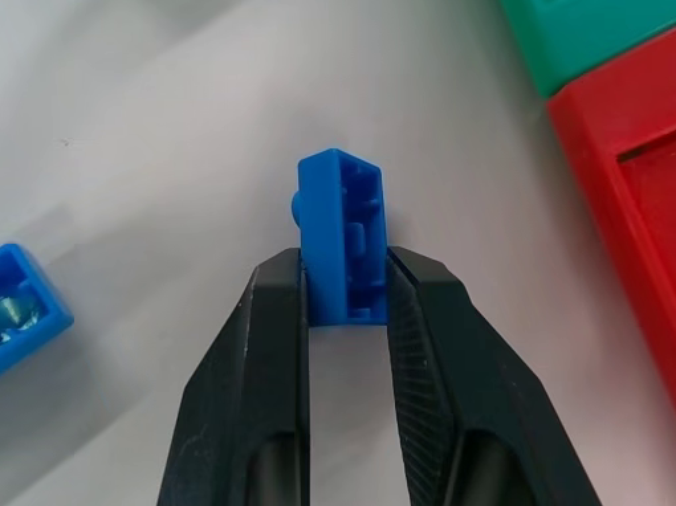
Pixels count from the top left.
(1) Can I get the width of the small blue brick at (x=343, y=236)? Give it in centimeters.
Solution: 1.6 cm, roughly.
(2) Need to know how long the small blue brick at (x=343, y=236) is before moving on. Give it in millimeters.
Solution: Somewhere around 31 mm.
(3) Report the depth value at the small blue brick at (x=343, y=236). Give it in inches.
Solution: Around 3.8 in.
